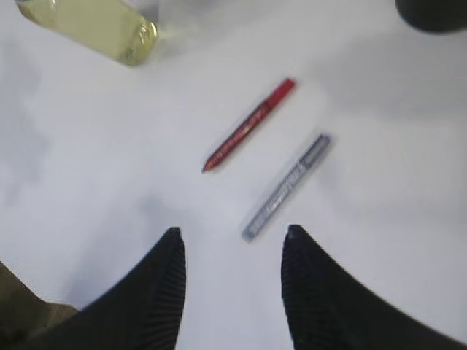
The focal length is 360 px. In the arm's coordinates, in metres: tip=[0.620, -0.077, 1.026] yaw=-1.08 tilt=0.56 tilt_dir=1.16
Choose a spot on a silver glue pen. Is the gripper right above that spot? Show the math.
Silver glue pen: at (307, 164)
Where the gripper would land: (316, 188)
Offset right in the image: about -0.008 m
Offset up in the image: about 0.023 m
Image right, in the arm's axes = (cos(yaw), sin(yaw)) = (cos(-1.08), sin(-1.08)) = (0.471, -0.882)
Image up, in the arm's axes = (-sin(yaw), cos(yaw)) = (0.882, 0.471)
Move = offset right * image right + offset up * image up = -0.008 * (0.471, -0.882) + 0.023 * (0.882, 0.471) = (0.017, 0.018) m
New position = tip + move = (0.620, -0.077) + (0.017, 0.018) = (0.637, -0.059) m
Length of the move = sqrt(0.017^2 + 0.018^2) = 0.025 m
Lined up (within 0.02 m)? 0.025 >= 0.02, so no
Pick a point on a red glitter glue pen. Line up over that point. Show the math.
Red glitter glue pen: at (270, 103)
Where the gripper would land: (316, 188)
Offset right in the image: about -0.045 m
Offset up in the image: about 0.084 m
Image right, in the arm's axes = (cos(yaw), sin(yaw)) = (cos(-1.08), sin(-1.08)) = (0.471, -0.882)
Image up, in the arm's axes = (-sin(yaw), cos(yaw)) = (0.882, 0.471)
Move = offset right * image right + offset up * image up = -0.045 * (0.471, -0.882) + 0.084 * (0.882, 0.471) = (0.053, 0.079) m
New position = tip + move = (0.620, -0.077) + (0.053, 0.079) = (0.673, 0.002) m
Length of the move = sqrt(0.053^2 + 0.079^2) = 0.095 m
Lined up to begin with (within 0.02 m)? 0.095 >= 0.02, so no
